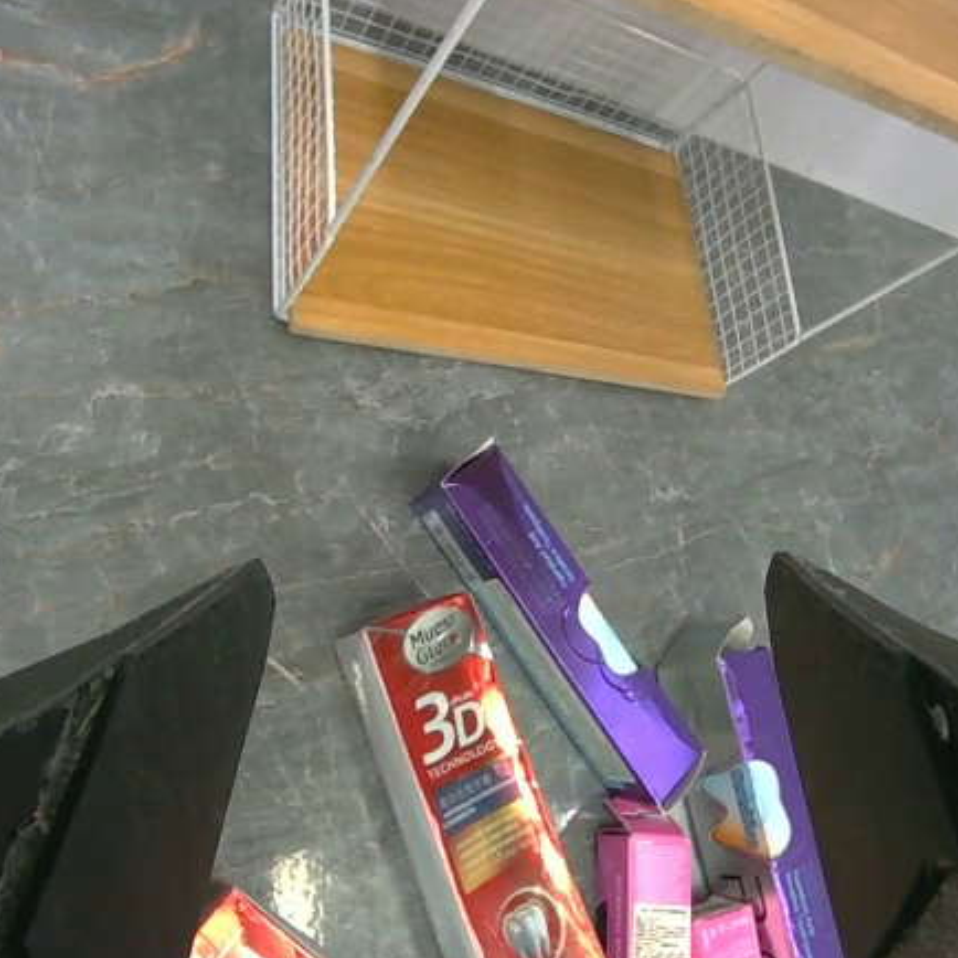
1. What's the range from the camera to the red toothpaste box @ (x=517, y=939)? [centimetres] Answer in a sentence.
From the viewpoint of this photo, the red toothpaste box @ (x=517, y=939) is 36.2 centimetres away.
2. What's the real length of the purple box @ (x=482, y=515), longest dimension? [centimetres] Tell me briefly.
The length of the purple box @ (x=482, y=515) is about 19.2 centimetres.
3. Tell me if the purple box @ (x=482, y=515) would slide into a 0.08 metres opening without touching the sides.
Yes
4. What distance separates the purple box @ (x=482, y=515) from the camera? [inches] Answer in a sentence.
The camera sees the purple box @ (x=482, y=515) at a depth of 16.0 inches.
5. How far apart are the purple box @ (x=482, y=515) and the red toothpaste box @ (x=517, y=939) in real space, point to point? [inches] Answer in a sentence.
A straight line from the purple box @ (x=482, y=515) to the red toothpaste box @ (x=517, y=939) would be 7.2 inches long.
